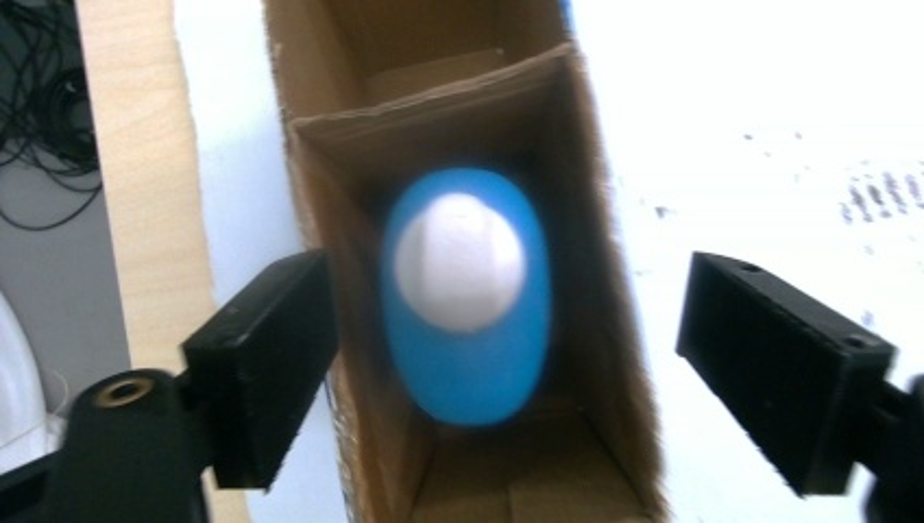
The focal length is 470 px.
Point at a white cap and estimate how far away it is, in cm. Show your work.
Location: (458, 262)
Edge pixels: (413, 218), (505, 310)
Span in the image = sqrt((505 - 413)^2 + (310 - 218)^2) = 130 px
True span ≈ 3.2 cm
Depth = focal length * true span / span in the image = 470 * 3.2 / 130 = 11.6 cm
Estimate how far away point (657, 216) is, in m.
0.31
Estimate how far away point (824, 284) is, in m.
0.30
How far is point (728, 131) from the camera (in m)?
0.31
